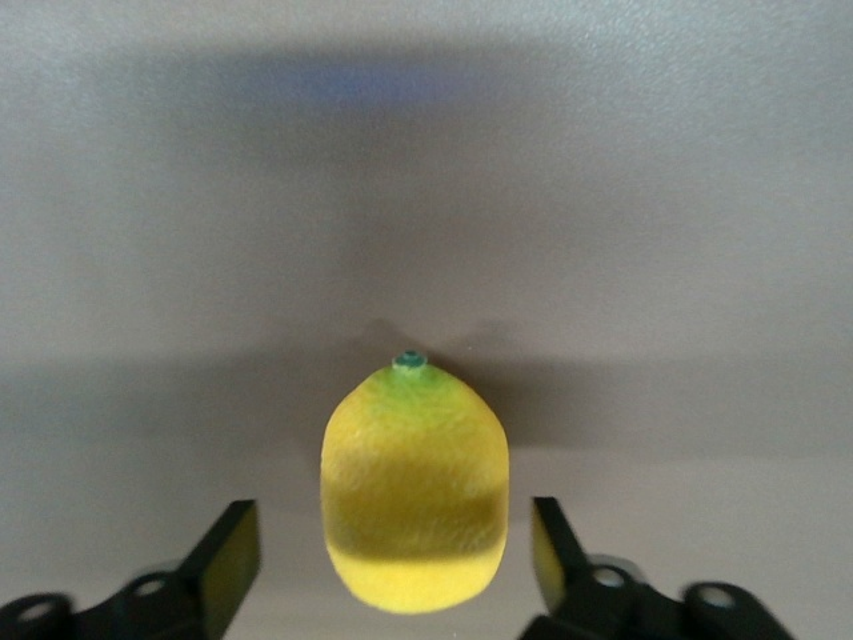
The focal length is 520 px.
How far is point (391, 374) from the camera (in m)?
0.152
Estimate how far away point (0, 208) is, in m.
0.167
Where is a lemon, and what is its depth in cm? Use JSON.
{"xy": [416, 454], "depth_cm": 13.8}
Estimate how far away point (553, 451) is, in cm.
18.8
